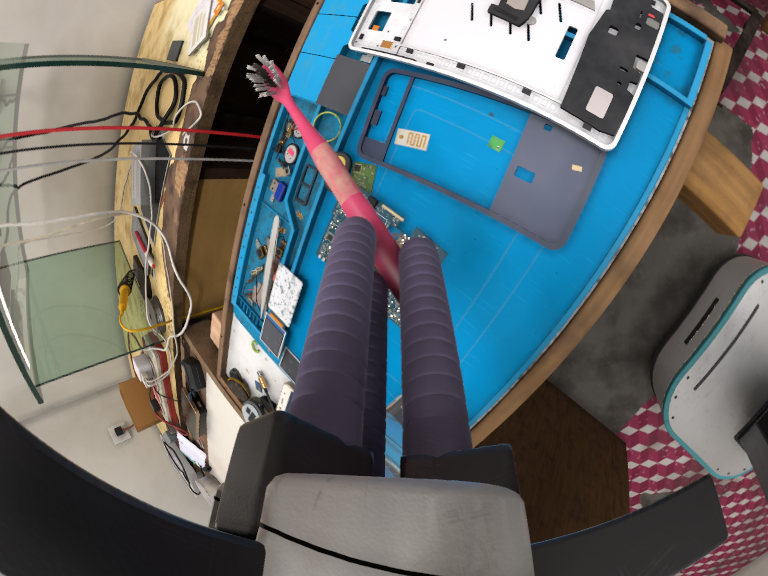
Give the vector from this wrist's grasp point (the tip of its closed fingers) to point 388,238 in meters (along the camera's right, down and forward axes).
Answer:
(0.003, -0.005, -0.003)

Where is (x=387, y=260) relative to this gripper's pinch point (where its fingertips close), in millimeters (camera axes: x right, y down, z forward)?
(3, 5, -3)

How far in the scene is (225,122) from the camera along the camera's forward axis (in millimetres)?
673

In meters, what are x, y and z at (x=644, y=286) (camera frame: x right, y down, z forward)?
(0.735, -0.004, 0.678)

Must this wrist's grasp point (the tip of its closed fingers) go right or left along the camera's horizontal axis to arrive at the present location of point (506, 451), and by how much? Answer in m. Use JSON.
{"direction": "right", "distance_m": 0.027}

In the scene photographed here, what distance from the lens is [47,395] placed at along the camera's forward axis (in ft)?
2.25

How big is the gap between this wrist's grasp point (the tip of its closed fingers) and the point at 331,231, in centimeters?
12.2

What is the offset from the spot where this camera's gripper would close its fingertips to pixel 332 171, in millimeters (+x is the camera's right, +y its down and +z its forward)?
(-23, -39, 1)

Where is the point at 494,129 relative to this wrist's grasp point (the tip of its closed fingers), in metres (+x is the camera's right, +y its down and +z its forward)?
(0.069, -0.082, 0.030)

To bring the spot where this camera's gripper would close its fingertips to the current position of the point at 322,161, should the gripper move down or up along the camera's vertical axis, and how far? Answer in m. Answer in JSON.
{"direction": "up", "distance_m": 0.045}

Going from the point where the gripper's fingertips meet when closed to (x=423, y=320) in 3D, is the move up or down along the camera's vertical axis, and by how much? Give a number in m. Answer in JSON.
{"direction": "down", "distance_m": 0.026}

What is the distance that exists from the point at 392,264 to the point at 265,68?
0.481ft

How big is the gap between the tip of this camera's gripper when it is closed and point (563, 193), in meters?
0.11

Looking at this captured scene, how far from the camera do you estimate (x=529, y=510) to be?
460mm

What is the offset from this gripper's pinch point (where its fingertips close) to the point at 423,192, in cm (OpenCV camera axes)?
(2.8, -4.8, 6.7)

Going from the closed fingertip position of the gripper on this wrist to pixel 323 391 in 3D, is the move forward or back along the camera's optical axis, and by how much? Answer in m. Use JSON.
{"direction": "back", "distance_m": 0.077}

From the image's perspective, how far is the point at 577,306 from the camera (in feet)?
0.54

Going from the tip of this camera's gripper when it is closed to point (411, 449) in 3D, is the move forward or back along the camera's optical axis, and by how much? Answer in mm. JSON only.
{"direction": "back", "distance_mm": 76}
